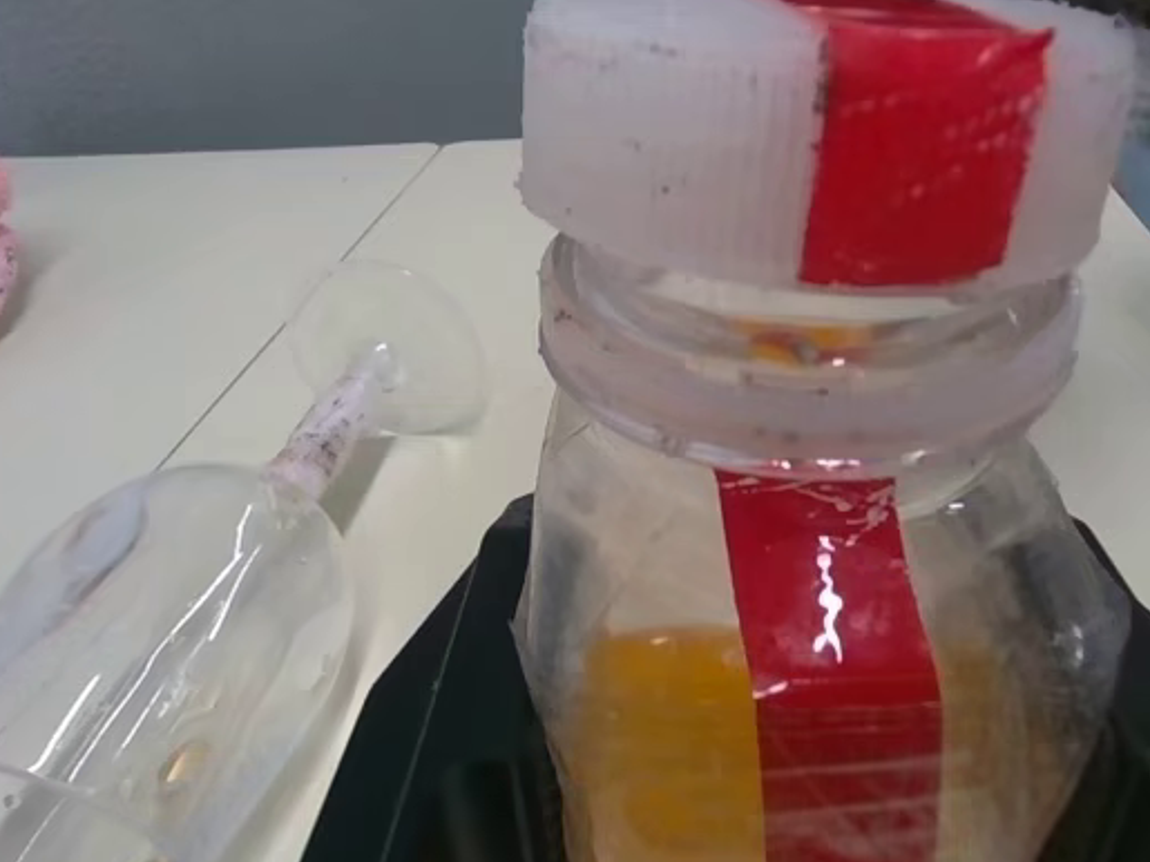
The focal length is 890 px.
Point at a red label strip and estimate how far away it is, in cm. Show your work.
Position in the image: (831, 628)
Edge pixels: (758, 719), (940, 698)
Apparent size = √((940 - 758)² + (719 - 698)²) = 183 px
True size ≈ 1.2 cm
Distance = focal length · true size / apparent size = 890 · 1.2 / 183 = 5.8 cm
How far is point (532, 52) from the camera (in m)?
0.061
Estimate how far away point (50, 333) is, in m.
0.423
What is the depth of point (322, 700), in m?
0.227
